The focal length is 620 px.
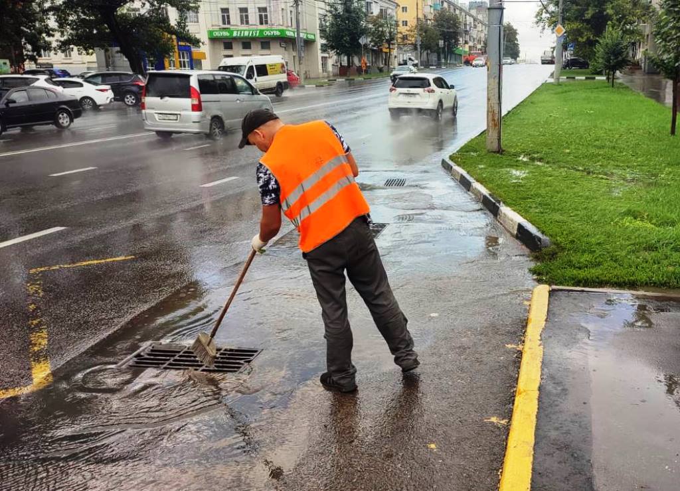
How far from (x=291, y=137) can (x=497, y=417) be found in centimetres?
185

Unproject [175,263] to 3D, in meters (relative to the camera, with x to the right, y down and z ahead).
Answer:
(-1.66, 0.18, 6.30)

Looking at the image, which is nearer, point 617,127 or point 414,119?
point 617,127

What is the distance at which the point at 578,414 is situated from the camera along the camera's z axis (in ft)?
10.6

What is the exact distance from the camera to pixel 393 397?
3557 mm

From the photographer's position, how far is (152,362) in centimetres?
414

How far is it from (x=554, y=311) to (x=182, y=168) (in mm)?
9140

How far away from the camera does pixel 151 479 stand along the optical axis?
2.90 meters

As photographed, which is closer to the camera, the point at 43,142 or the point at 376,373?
the point at 376,373

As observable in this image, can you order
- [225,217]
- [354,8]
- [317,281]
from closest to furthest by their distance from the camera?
[317,281], [225,217], [354,8]

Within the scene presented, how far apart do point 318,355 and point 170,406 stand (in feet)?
3.36

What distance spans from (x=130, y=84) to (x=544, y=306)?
102 feet

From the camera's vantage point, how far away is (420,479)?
2.81 metres

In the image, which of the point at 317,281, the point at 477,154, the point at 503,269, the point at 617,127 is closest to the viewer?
the point at 317,281

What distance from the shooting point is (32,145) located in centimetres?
1631

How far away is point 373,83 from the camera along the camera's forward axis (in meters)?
50.0

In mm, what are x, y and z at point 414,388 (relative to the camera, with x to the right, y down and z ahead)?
(435, 834, 3633)

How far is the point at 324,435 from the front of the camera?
321 centimetres

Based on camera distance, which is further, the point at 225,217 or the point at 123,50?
the point at 123,50

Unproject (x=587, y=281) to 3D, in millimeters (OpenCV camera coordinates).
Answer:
(2030, 297, 5117)

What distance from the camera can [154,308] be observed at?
5.11 metres

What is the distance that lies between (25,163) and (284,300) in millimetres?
10300

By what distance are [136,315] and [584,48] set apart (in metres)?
53.0
